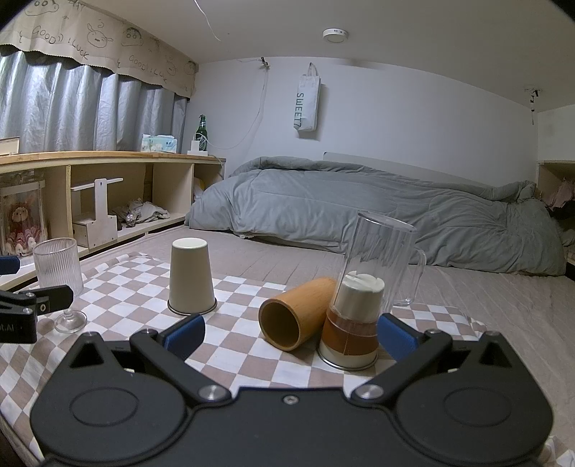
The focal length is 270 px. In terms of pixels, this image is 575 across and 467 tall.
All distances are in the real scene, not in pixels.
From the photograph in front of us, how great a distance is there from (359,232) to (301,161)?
1.107m

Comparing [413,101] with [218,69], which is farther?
[218,69]

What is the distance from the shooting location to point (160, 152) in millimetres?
945

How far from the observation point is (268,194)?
1103mm

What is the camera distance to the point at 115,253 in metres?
0.687

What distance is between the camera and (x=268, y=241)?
1.096m

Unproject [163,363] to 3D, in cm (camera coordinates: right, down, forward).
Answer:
(-3.7, 3.3, 6.6)

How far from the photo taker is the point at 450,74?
41.98 inches

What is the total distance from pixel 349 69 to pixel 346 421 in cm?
158.4

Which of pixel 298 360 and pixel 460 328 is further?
pixel 460 328

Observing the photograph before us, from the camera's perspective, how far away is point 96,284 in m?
0.406

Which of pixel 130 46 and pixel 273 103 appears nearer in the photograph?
pixel 130 46

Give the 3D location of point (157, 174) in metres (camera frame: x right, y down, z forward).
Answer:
(-0.684, -0.381, 1.196)

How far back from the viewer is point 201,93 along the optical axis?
139.7 cm

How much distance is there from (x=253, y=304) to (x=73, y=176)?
2.541ft

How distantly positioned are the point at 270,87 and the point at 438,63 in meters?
0.951

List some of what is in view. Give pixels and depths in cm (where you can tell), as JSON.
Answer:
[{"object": "tall clear pitcher", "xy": [380, 259]}, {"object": "brown-banded cup", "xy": [354, 327], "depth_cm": 28.9}, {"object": "wooden cup", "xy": [296, 314], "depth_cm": 30.4}]

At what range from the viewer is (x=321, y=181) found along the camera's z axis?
46.92 inches
